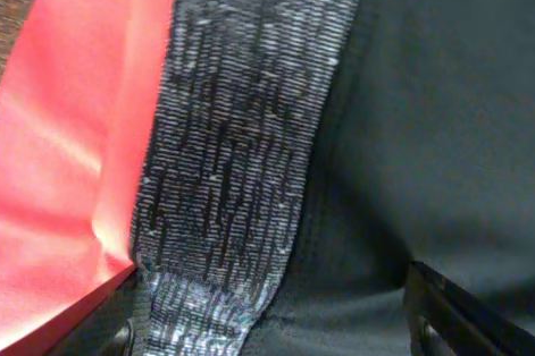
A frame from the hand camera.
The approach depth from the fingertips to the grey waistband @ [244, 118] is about 0.02 m.
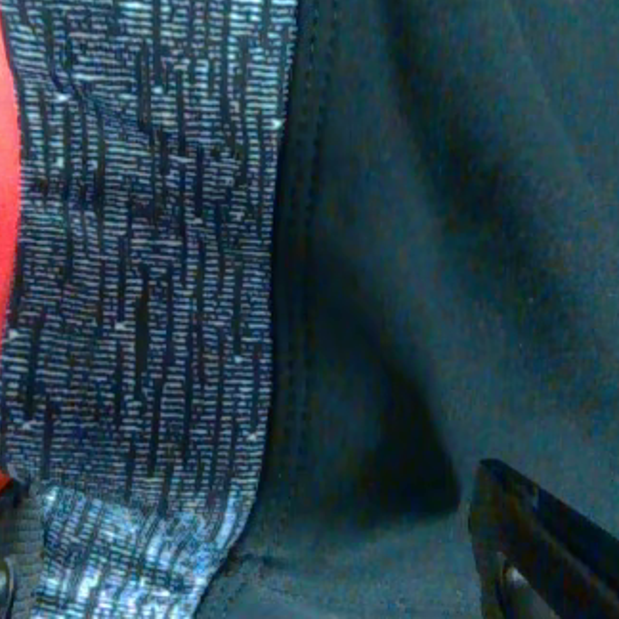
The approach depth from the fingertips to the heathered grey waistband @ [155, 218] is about 0.02 m.
